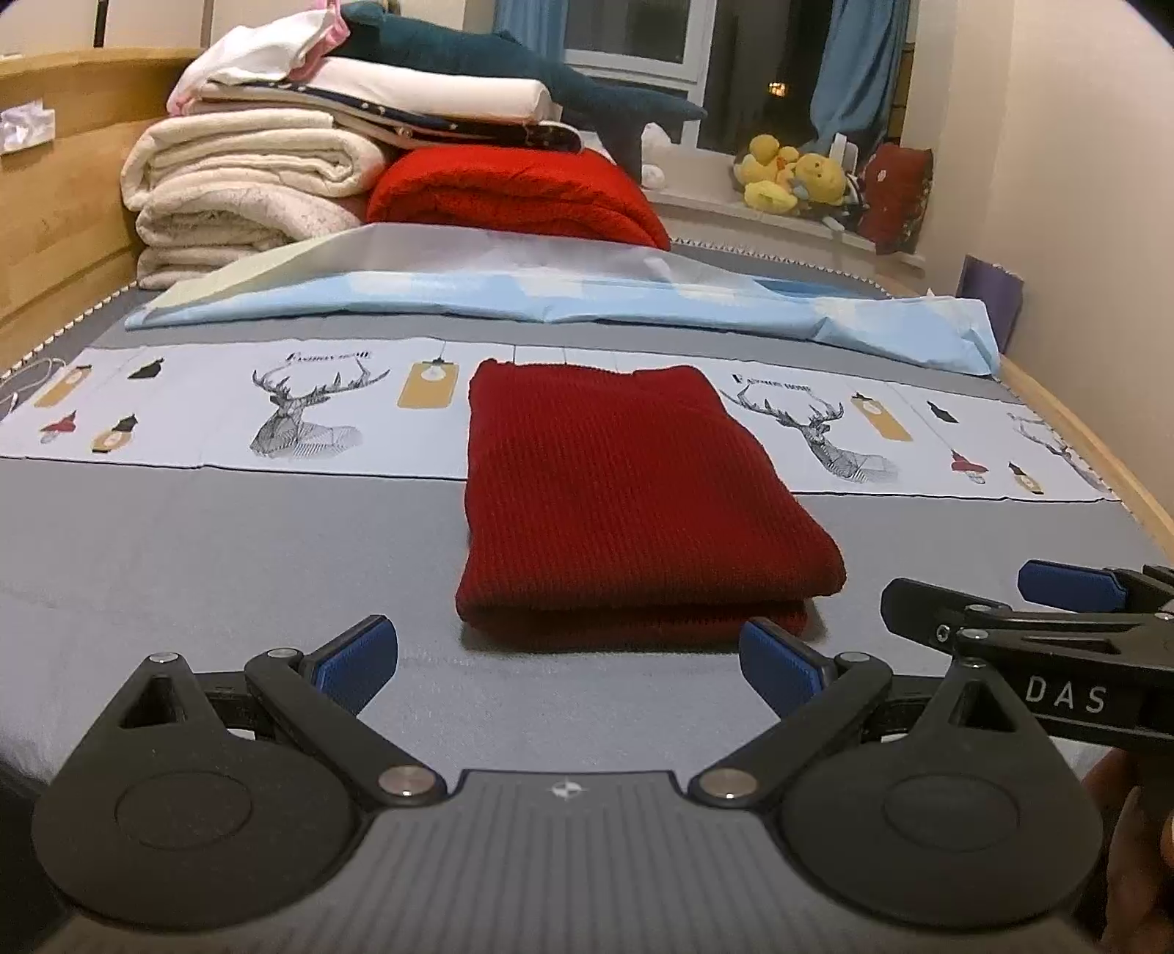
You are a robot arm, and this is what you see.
Turning the picture 90 degrees clockwise into portrait, which half would hold the bed cover @ (119, 564), the bottom or top?
[A] top
[B] bottom
Answer: [A] top
To centre the bed cover @ (119, 564) by trimming the frame, which side should I trim, right or left?
[A] left
[B] right
Answer: [B] right
